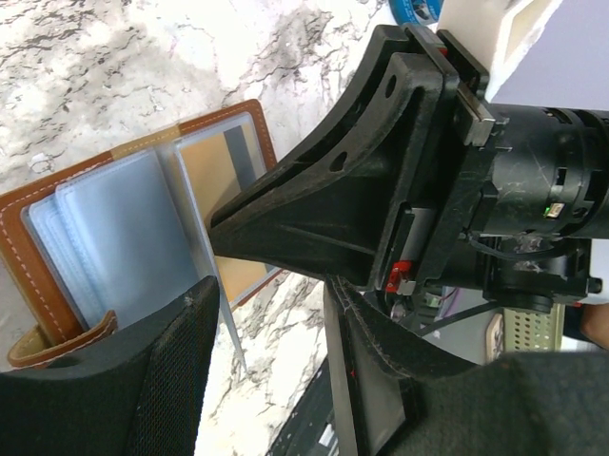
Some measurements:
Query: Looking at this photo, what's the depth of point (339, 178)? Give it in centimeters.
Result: About 15.7 centimeters.
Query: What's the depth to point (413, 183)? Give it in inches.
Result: About 6.0 inches.
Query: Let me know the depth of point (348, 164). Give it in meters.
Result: About 0.152 meters.
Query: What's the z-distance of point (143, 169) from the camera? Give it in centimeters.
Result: About 17.0 centimeters.
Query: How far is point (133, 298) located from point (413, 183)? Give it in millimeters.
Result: About 120 millimeters.
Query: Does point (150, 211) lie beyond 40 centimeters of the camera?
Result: No.
